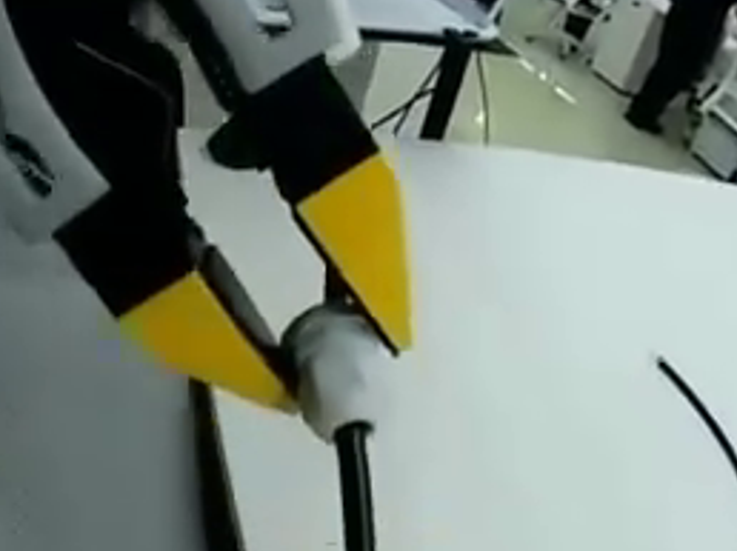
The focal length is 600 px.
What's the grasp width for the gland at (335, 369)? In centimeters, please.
Probably around 2.1 cm.
